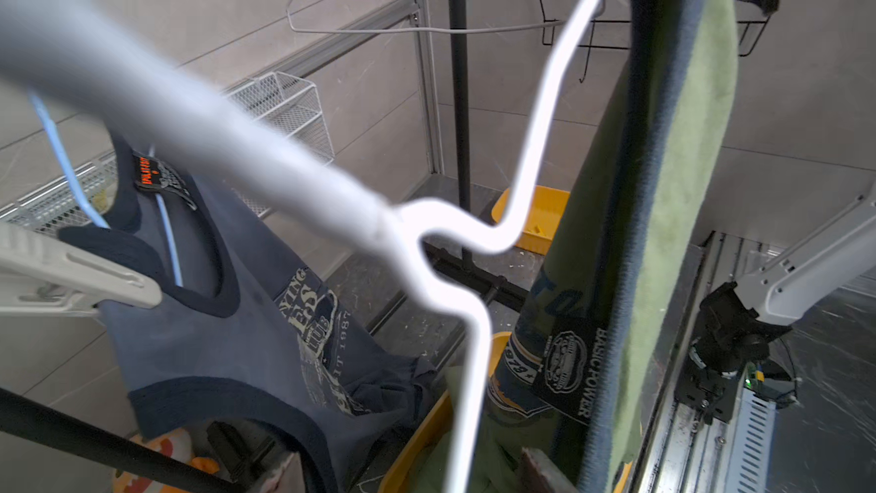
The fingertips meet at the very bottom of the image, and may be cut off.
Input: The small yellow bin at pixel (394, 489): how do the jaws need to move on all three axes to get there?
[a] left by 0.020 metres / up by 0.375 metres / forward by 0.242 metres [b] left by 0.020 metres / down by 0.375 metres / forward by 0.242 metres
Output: b
